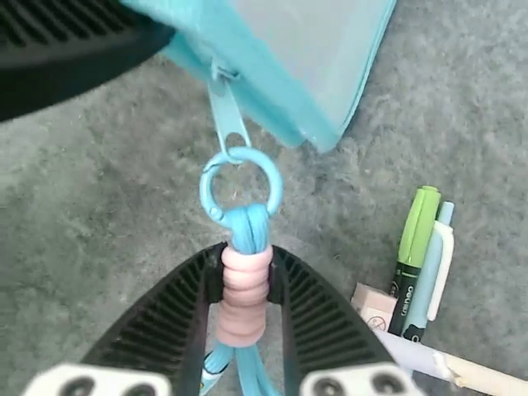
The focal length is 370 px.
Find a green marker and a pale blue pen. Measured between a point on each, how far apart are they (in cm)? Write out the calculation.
Green marker: at (413, 243), depth ≈ 18.5 cm
Pale blue pen: at (433, 274), depth ≈ 18.4 cm
Gap across the image ≈ 1.7 cm
Depth gap = 18.5 - 18.4 = 0.1 cm
Distance = √(gap across the image² + depth gap²) = √(1.7² + 0.1²) = 1.7 cm
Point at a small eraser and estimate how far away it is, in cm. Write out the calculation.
Position in the image: (374, 305)
Edges: (352, 300), (392, 315)
Size in the image = √((392 - 352)² + (315 - 300)²) = 43 px
Actual size ≈ 2.0 cm
Depth = focal length · actual size / size in the image = 370 · 2.0 / 43 = 17.2 cm
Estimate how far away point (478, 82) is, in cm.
19.3
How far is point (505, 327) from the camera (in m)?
0.197
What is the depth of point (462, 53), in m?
0.192
